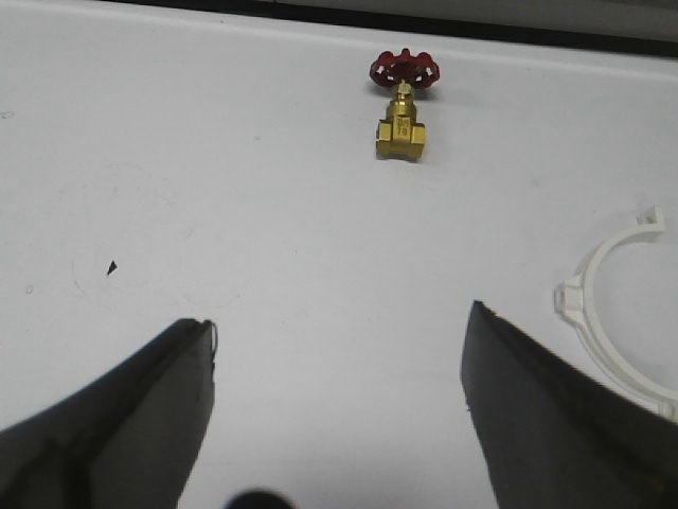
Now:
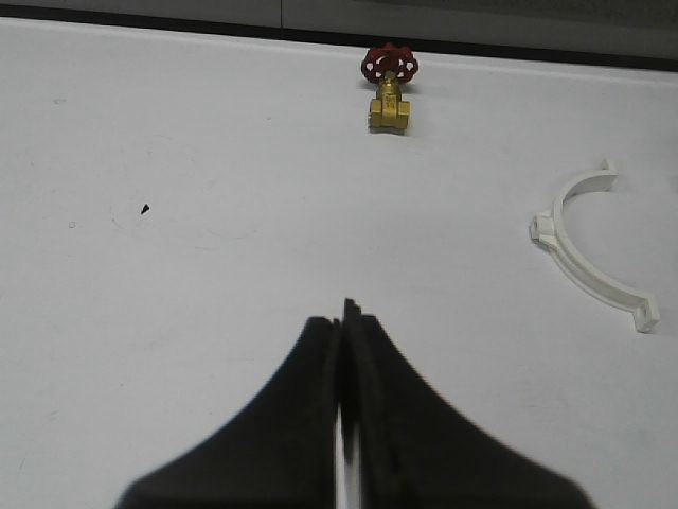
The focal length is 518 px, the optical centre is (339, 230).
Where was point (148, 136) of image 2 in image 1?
[115, 164]
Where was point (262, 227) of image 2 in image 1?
[246, 292]
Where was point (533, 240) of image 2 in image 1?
[557, 310]
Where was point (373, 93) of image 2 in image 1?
[383, 104]
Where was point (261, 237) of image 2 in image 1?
[245, 306]
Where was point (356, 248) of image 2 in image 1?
[353, 321]
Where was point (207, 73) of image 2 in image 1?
[184, 70]
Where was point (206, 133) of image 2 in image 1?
[182, 159]
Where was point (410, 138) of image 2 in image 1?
[425, 166]
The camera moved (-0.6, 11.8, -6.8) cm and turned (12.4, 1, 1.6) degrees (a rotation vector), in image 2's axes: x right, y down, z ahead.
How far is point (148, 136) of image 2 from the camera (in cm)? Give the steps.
Match in image 1: (115, 164)
Lens distortion: small
Without the rotation = (115, 164) rotated by (-12.4, -1, -1.6) degrees = (105, 283)
Disparity in y = 283 - 136 = 147 px
Pixels from centre = 283 - 230 = 53 px
Depth = (focal length · move down - pixels from centre · move ahead) / disparity = (518 · 11.8 - 53 · (-6.8)) / 147 = (6112.4 - (-360.4)) / 147 = 6472.8 / 147 = 44.0 cm
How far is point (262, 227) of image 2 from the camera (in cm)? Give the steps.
Match in image 1: (246, 292)
Lens distortion: small
Without the rotation = (246, 292) rotated by (-12.4, -1, -1.6) degrees = (235, 414)
Disparity in y = 414 - 227 = 187 px
Pixels from centre = 414 - 230 = 184 px
Depth = (focal length · move down - pixels from centre · move ahead) / disparity = (518 · 11.8 - 184 · (-6.8)) / 187 = (6112.4 - (-1251.2)) / 187 = 7363.6 / 187 = 39.4 cm
